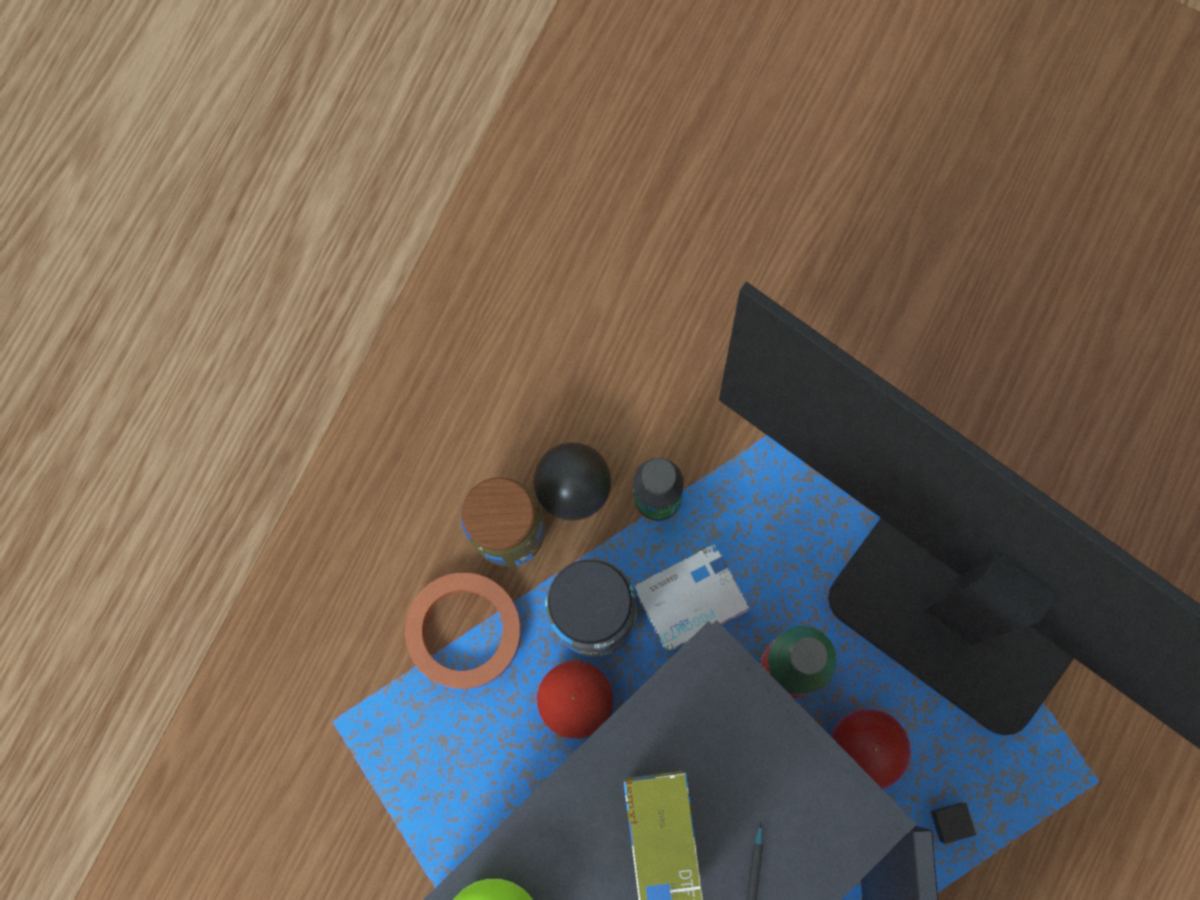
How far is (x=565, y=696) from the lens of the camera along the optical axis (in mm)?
1496

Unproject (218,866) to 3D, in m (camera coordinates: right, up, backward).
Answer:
(-0.354, -0.387, -1.542)

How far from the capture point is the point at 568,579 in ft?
4.703

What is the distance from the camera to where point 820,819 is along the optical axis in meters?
1.198

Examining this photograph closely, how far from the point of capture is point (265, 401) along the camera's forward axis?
2.308 meters

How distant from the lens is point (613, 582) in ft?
4.698

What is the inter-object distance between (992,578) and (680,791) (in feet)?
1.218

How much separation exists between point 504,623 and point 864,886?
1.327 ft

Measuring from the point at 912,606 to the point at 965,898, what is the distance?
269 millimetres

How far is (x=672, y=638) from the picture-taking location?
1538mm

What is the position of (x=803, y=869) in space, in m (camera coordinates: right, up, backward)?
(0.146, -0.301, -1.192)

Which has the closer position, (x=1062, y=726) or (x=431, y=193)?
(x=1062, y=726)

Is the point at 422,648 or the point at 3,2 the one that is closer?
the point at 422,648

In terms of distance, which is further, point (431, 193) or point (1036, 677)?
point (431, 193)

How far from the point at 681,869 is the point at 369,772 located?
58.3 centimetres

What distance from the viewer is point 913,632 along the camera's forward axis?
5.091 ft

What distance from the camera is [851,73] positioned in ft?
5.464
